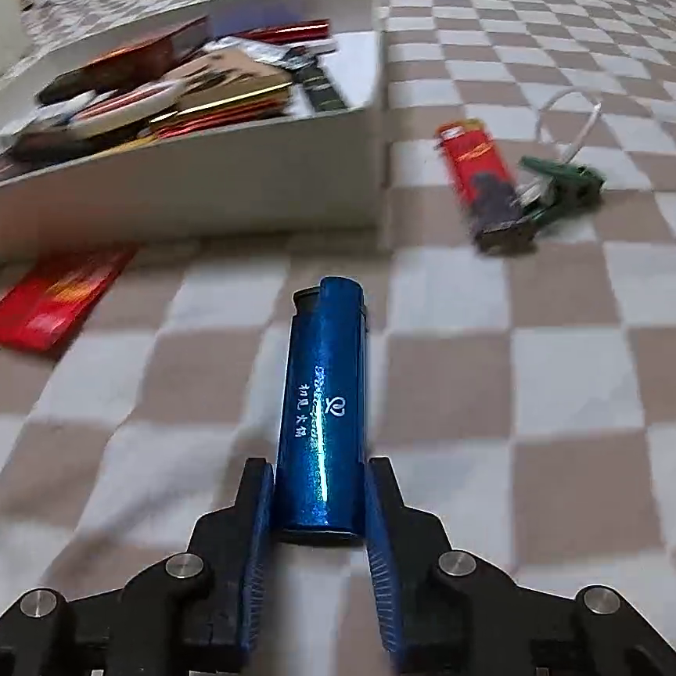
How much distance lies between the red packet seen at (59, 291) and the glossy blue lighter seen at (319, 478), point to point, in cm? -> approximately 14.1cm
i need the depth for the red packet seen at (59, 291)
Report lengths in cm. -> approximately 18.0cm
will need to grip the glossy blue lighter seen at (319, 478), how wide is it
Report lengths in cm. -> approximately 2.1cm
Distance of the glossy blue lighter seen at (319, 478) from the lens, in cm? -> approximately 11.0cm
